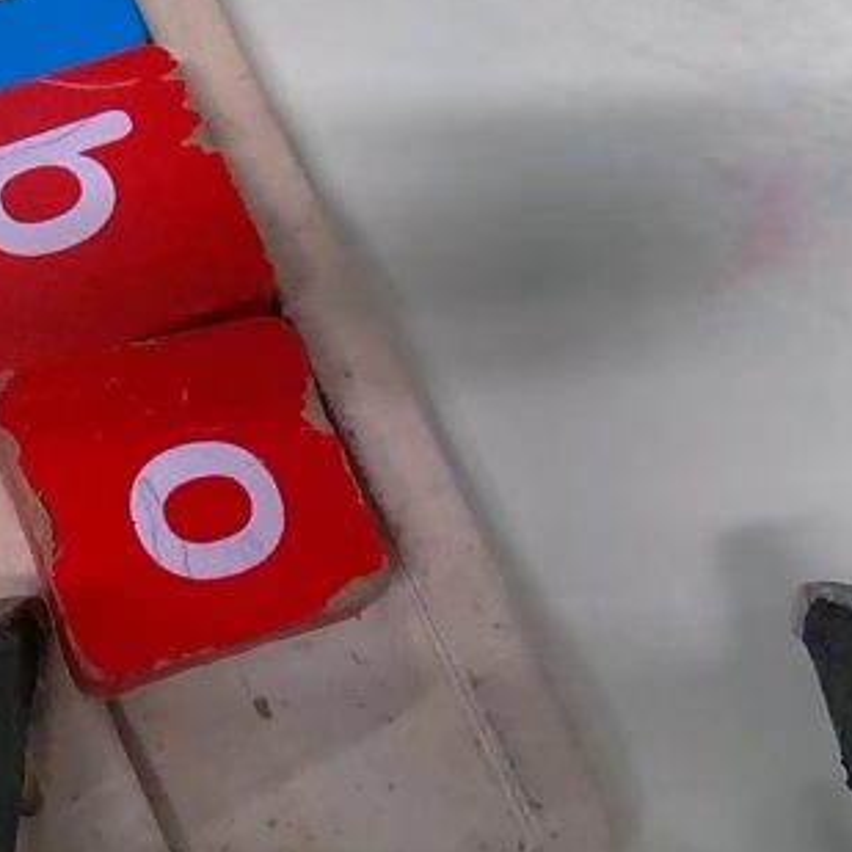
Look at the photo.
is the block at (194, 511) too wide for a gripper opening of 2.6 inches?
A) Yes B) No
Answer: B
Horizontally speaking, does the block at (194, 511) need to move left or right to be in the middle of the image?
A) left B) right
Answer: B
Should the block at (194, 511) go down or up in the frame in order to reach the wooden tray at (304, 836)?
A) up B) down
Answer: B
